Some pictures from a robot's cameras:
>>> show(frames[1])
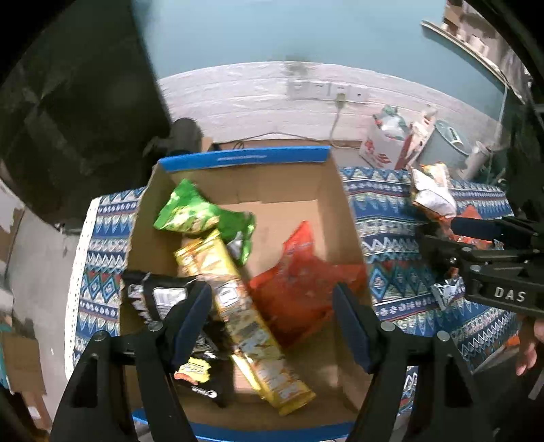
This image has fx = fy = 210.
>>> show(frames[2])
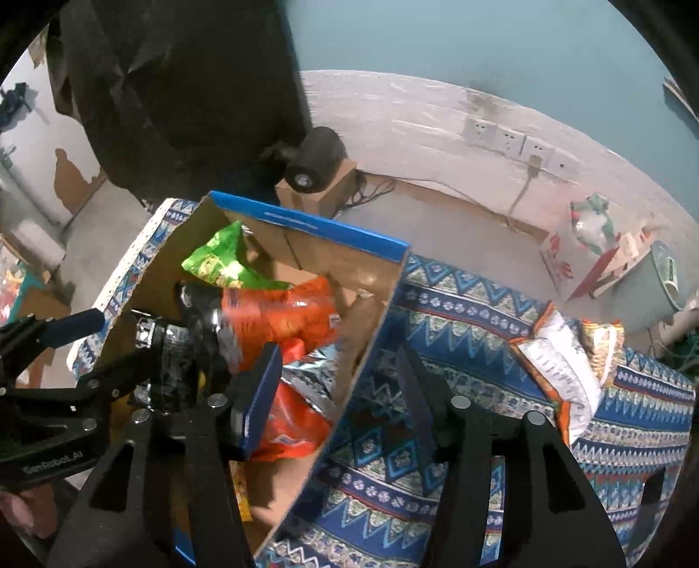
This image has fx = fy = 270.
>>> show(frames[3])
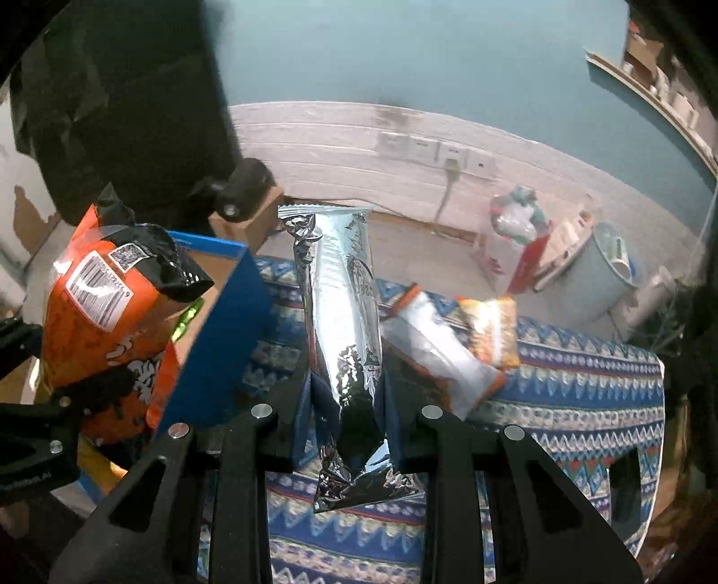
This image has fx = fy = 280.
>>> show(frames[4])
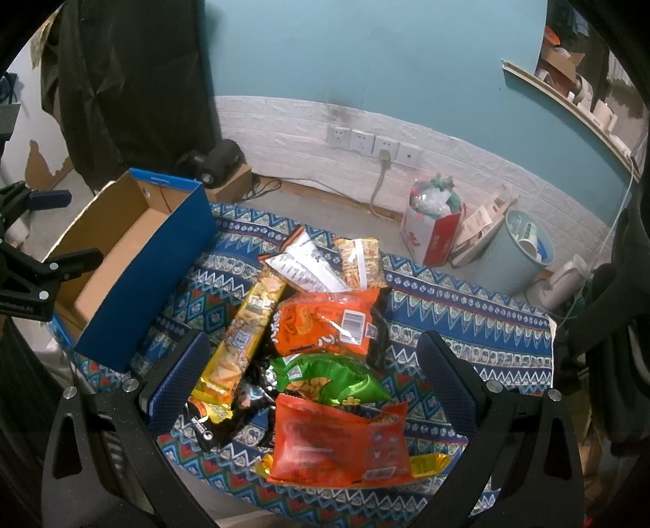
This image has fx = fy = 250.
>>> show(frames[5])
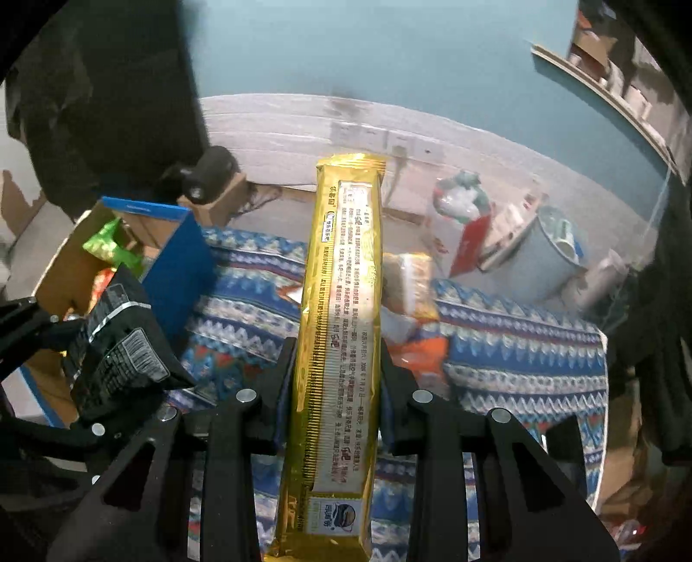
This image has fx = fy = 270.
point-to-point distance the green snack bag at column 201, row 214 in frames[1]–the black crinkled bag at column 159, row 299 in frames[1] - 119 millimeters.
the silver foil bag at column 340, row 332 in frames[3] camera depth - 106 millimeters.
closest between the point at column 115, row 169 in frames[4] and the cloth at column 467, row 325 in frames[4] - The cloth at column 467, row 325 in frames[4].
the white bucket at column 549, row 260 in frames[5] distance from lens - 583 millimeters.
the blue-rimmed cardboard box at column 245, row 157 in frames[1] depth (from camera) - 243 millimeters.
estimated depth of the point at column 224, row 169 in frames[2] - 606 millimeters.
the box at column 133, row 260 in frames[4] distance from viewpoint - 253 millimeters.
